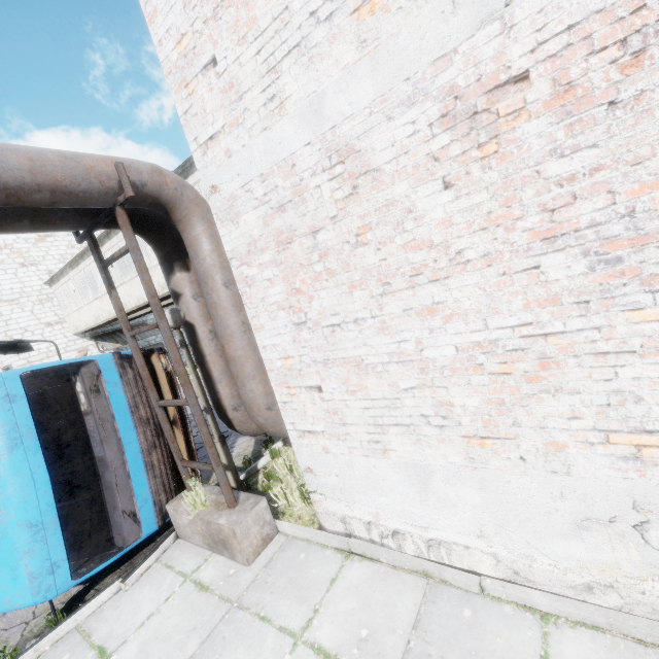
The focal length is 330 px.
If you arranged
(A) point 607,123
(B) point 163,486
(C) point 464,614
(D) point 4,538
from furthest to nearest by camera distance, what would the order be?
(B) point 163,486
(D) point 4,538
(C) point 464,614
(A) point 607,123

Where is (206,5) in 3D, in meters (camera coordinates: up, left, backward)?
(3.06, 1.16, -3.11)

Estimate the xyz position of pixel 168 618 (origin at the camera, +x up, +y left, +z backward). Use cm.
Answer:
(-337, 188, -385)

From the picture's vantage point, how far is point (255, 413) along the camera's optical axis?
5.09 m

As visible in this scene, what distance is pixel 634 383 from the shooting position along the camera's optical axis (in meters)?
2.17

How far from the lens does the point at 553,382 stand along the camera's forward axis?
2.43 metres

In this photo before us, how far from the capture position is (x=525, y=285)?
2.35 meters

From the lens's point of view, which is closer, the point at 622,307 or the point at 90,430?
the point at 622,307

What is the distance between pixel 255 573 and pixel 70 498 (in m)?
3.78

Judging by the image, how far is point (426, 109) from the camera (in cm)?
237

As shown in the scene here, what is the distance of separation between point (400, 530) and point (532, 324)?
272 cm

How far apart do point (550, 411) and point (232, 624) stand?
3863 millimetres

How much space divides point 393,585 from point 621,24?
15.4 feet

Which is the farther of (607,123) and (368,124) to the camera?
(368,124)

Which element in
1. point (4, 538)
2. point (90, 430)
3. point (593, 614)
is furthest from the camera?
point (90, 430)

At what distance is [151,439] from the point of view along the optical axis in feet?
17.8

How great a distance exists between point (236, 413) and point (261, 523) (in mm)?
1797

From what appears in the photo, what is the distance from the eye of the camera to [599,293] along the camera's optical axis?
2137 mm

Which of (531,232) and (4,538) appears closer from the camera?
(531,232)

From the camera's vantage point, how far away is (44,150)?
335 cm

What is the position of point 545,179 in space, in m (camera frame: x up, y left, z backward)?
(0.96, -1.39, -2.12)

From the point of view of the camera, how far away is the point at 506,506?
292 cm

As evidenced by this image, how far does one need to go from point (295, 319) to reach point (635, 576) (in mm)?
3546
